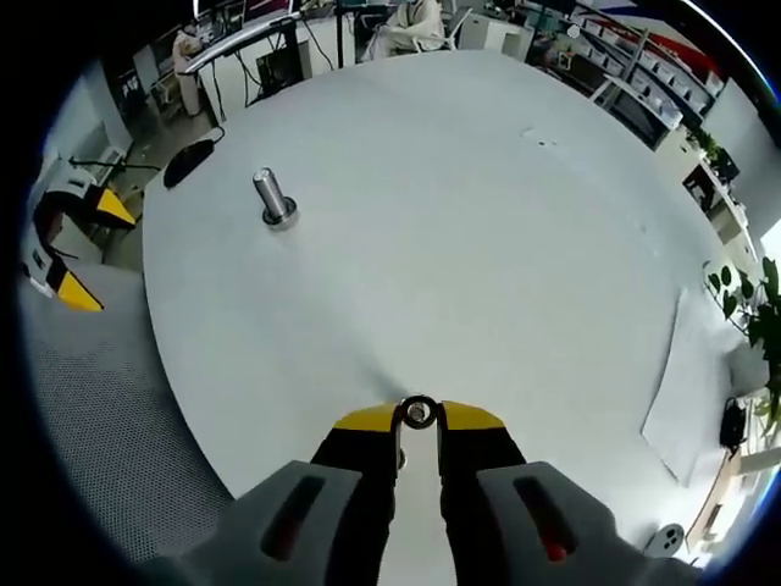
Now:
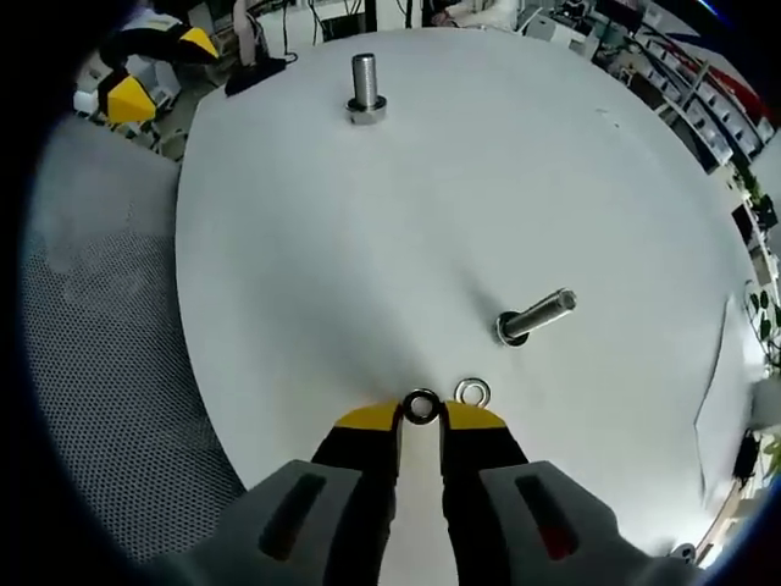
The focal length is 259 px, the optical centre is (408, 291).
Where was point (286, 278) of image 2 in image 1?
[248, 390]
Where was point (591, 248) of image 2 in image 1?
[493, 317]
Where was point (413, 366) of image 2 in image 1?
hidden
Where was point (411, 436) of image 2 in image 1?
hidden
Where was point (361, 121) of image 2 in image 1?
[278, 228]
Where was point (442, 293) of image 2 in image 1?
[356, 391]
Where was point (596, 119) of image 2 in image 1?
[519, 143]
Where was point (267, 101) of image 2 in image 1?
[201, 198]
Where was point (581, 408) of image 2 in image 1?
hidden
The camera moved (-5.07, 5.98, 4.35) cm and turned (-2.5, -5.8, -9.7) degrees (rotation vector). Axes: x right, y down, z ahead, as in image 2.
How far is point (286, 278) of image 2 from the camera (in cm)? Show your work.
In image 1: (248, 390)
Lens distortion: too large to triangulate
Depth by eye ≈ 14.4 cm
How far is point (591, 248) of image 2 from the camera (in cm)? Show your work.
In image 1: (493, 317)
Lens distortion: too large to triangulate
Depth by eye ≈ 16.0 cm
